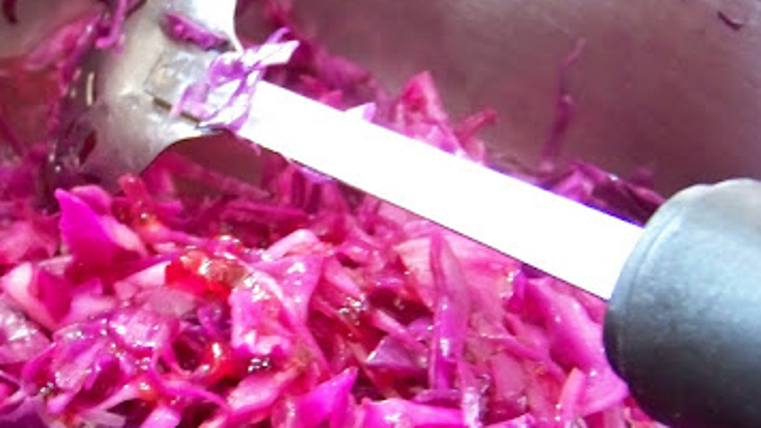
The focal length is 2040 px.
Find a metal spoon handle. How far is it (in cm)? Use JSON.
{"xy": [445, 187], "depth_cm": 39.0}
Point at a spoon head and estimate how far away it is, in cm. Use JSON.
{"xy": [152, 56], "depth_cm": 46.2}
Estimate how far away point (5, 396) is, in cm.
40.8
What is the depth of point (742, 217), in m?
0.329
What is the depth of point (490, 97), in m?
0.496
